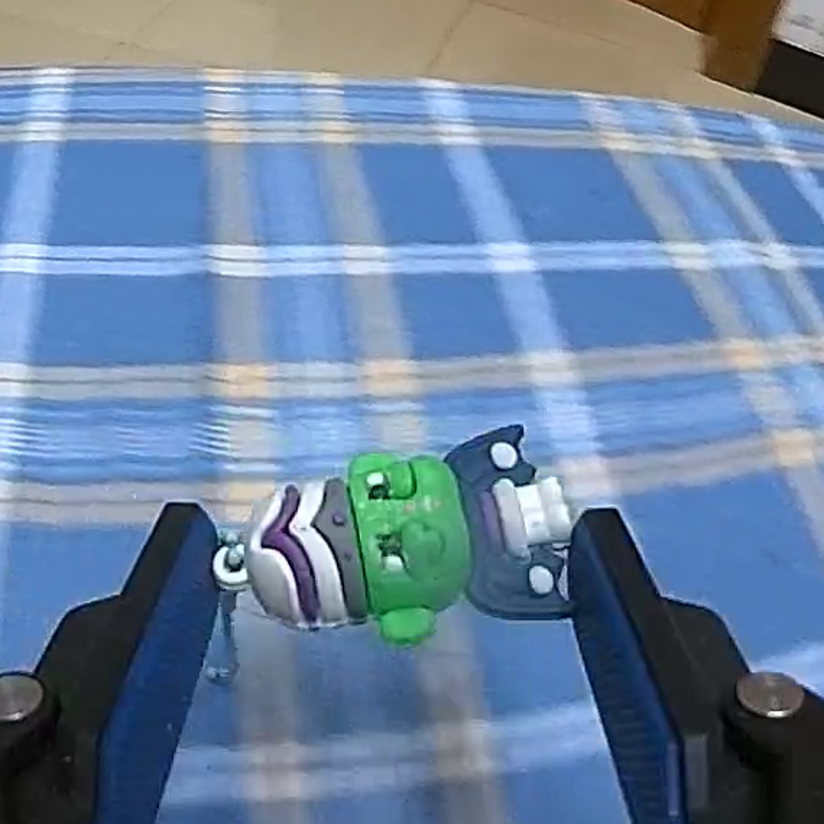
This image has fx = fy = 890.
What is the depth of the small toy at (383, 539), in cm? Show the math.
Actual size ≈ 2.7 cm
Edge pixels: (368, 452), (403, 644)
Size in the image = sqrt((403 - 368)^2 + (644 - 452)^2) = 195 px
Depth = focal length * actual size / size in the image = 890 * 2.7 / 195 = 12.3 cm
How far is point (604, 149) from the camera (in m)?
0.34
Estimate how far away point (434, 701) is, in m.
0.18
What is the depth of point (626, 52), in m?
1.66
